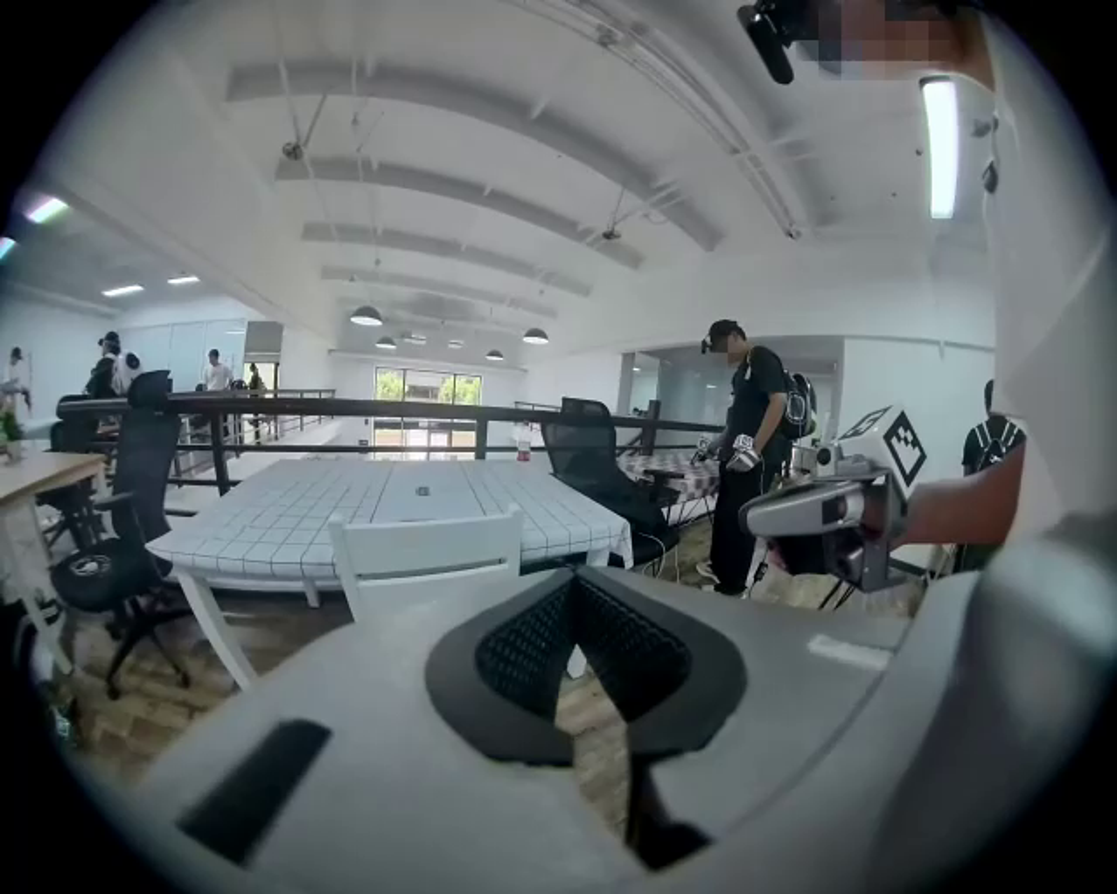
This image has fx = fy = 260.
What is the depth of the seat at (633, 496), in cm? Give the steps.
True size ≈ 86.8 cm
Endpoints: (570, 425), (676, 543)
Size in the image = √((676 − 570)² + (543 − 425)²) = 159 px
Depth = focal length × true size / size in the image = 260 × 86.8 / 159 = 141.9 cm
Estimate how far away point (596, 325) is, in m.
5.081
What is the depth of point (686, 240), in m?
2.940
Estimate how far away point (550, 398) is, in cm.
583.0
